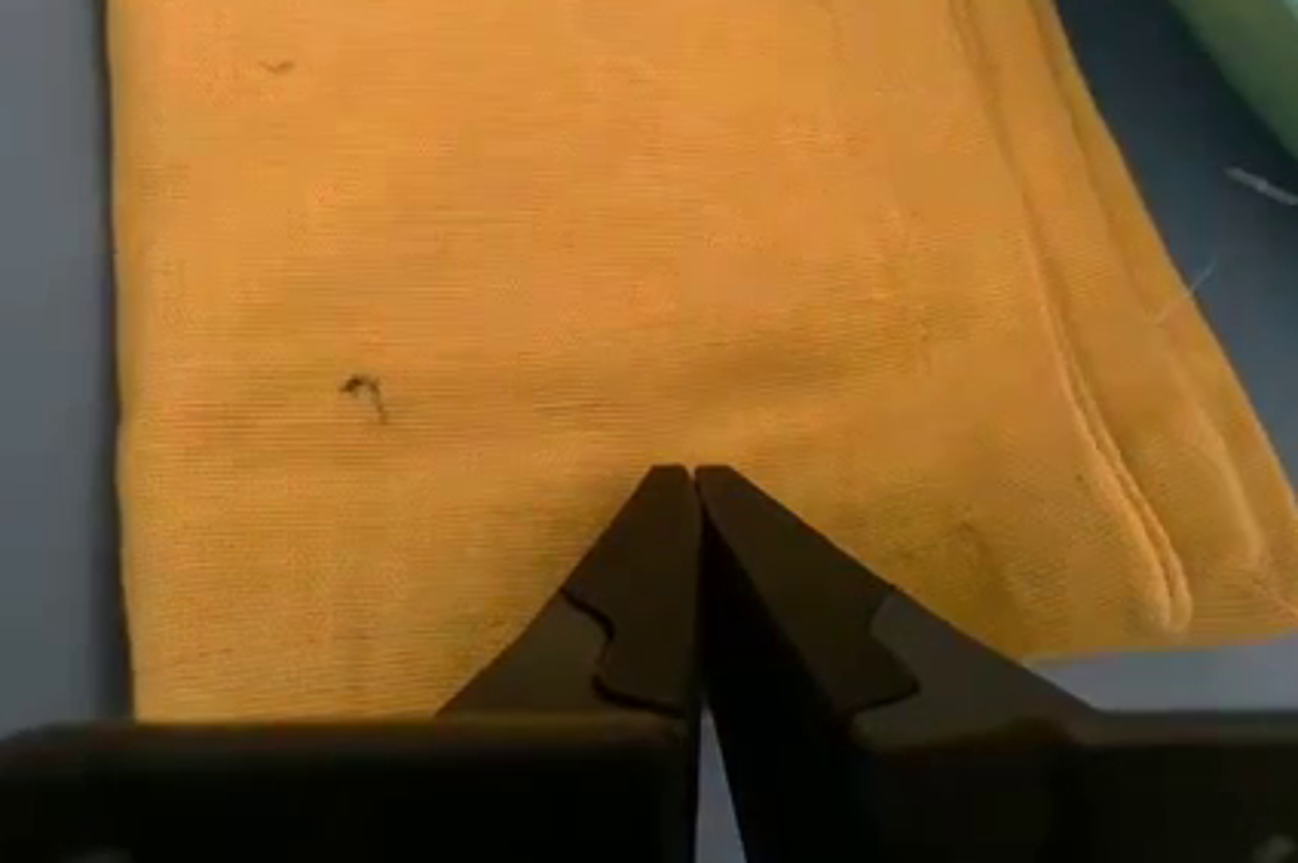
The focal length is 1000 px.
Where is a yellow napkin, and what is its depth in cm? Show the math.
Location: (583, 197)
Endpoints: (114, 245), (1142, 205)
Size in the image = √((1142 - 114)² + (245 - 205)²) = 1029 px
Actual size ≈ 11.8 cm
Depth = focal length × actual size / size in the image = 1000 × 11.8 / 1029 = 11.5 cm
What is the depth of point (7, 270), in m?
0.102
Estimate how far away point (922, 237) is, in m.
0.113
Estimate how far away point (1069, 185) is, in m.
0.116
